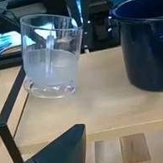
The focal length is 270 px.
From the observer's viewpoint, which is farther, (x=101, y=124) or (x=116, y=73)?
(x=116, y=73)

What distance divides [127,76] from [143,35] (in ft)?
0.306

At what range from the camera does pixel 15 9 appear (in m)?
1.207

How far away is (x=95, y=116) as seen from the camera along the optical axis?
0.298 m

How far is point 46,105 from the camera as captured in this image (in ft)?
1.115

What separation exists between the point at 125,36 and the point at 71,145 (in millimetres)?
223

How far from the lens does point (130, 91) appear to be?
1.052 feet

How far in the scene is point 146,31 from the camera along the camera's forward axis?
26.5 cm

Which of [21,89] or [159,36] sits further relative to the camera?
[21,89]

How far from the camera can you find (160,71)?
11.18 inches

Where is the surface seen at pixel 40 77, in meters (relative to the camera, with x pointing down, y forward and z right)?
(-0.004, 0.324, -0.048)

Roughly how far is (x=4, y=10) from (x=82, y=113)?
0.986m

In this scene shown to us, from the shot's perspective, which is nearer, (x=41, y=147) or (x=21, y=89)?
(x=41, y=147)

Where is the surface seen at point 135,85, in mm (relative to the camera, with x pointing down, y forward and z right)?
(5, 323, 66)

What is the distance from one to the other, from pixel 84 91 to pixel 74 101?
0.067ft

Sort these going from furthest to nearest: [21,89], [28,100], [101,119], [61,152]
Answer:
[28,100], [21,89], [101,119], [61,152]

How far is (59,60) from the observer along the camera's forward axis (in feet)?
1.024

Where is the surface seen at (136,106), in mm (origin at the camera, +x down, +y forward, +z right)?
(28, 292, 61)

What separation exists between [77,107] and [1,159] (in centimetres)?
25.1

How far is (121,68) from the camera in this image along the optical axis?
1.231ft

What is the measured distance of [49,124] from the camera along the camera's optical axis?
304mm

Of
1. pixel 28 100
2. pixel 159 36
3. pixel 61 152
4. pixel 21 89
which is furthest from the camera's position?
pixel 28 100

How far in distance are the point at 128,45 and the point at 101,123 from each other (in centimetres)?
8.9
